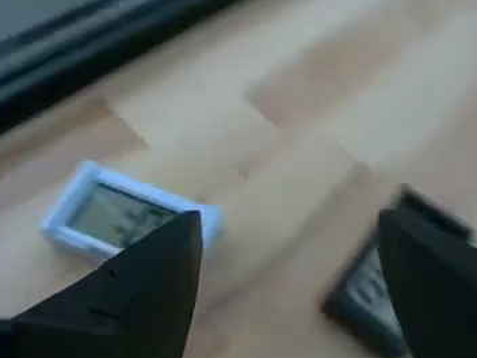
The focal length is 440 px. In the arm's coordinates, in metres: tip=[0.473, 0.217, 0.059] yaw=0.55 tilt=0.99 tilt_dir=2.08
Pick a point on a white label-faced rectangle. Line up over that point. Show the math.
White label-faced rectangle: pixel (121, 209)
Where the gripper would land: (267, 312)
Error right in the picture ≈ -0.058 m
Error up in the picture ≈ 0.035 m
Picture right, in the arm's axes = (cos(yaw), sin(yaw)) = (cos(0.55), sin(0.55)) = (0.853, 0.523)
Picture up, in the arm's axes = (-sin(yaw), cos(yaw)) = (-0.523, 0.853)
Move = error right × picture right + error up × picture up = -0.058 × (0.853, 0.523) + 0.035 × (-0.523, 0.853) = (-0.068, 0.000) m
Target = tip + move = (0.473, 0.217) + (-0.068, 0.000) = (0.405, 0.217) m
Length of the move = √((-0.068)² + 0.000²) = 0.068 m
Already lined up (within 0.02 m)? 0.068 ≥ 0.02, so no
